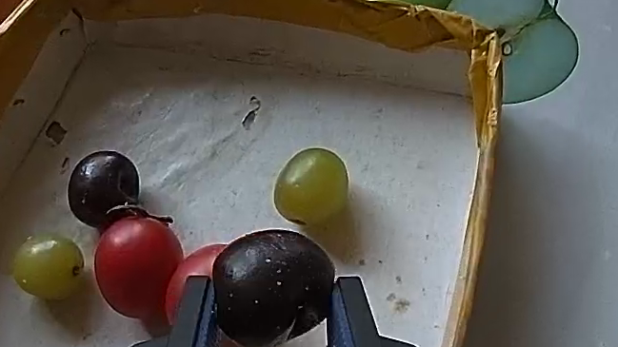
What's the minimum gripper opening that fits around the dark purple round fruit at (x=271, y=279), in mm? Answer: 24 mm.
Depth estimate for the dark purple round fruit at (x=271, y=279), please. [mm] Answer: 112 mm.
